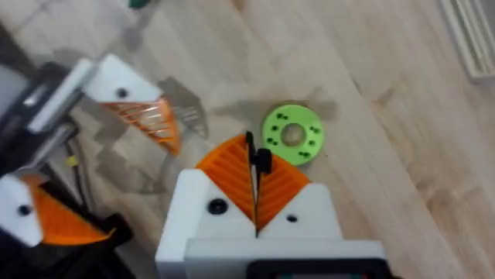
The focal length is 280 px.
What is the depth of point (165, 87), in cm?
40.9
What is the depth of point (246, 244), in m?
0.113
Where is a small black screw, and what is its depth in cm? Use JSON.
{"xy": [217, 205], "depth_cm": 14.1}
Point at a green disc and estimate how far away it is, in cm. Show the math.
Location: (292, 128)
Edge pixels: (267, 116), (320, 148)
Apparent span = sqrt((320 - 267)^2 + (148 - 116)^2) = 62 px
Physical span ≈ 8.9 cm
Distance = focal length * physical span / apparent span = 280 * 8.9 / 62 = 40.2 cm
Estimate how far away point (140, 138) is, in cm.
41.7
